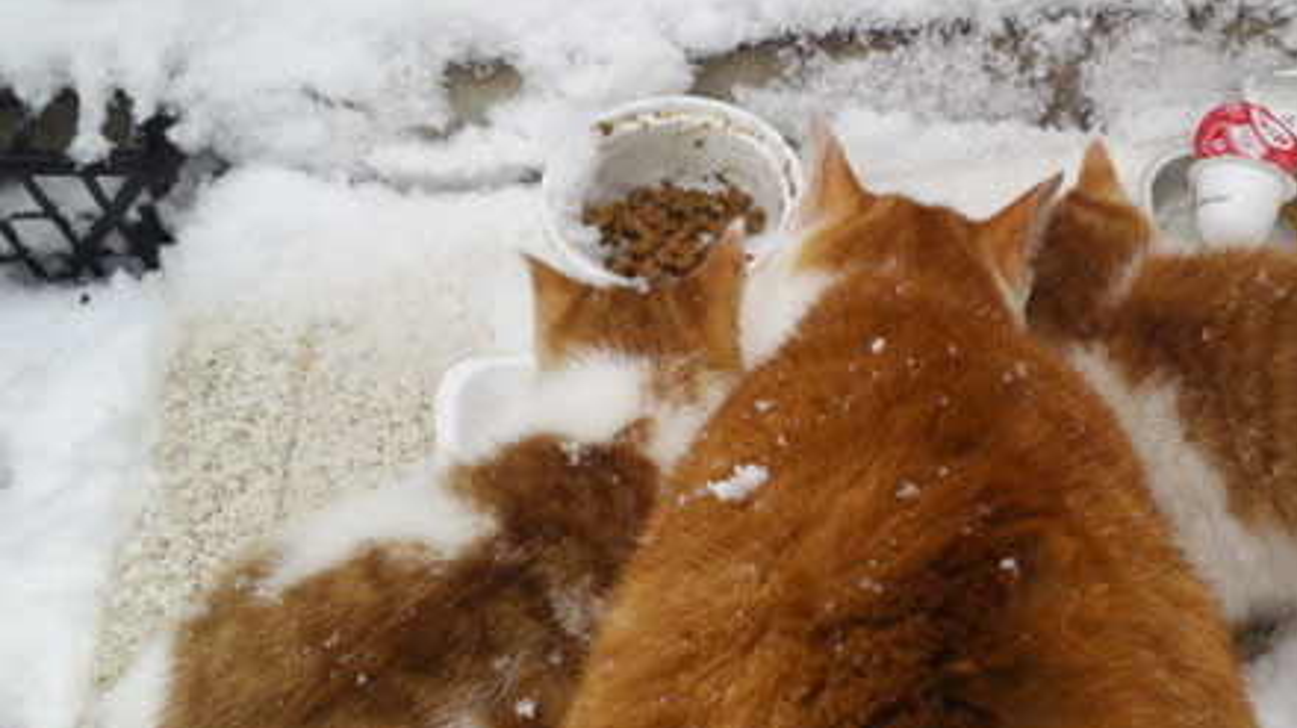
**Question:** Tell me the distance between the camera and the surface at (x=296, y=670).
**Answer:** roughly 54.7 cm

**Question:** what is distance of the red and white cup lid at pixel (x=1251, y=137) to the camera
**Answer:** roughly 77.5 cm

**Question:** Is the white plastic bowl at pixel (x=655, y=160) more distant from the camera than 170 cm? (yes/no)
**Answer:** no

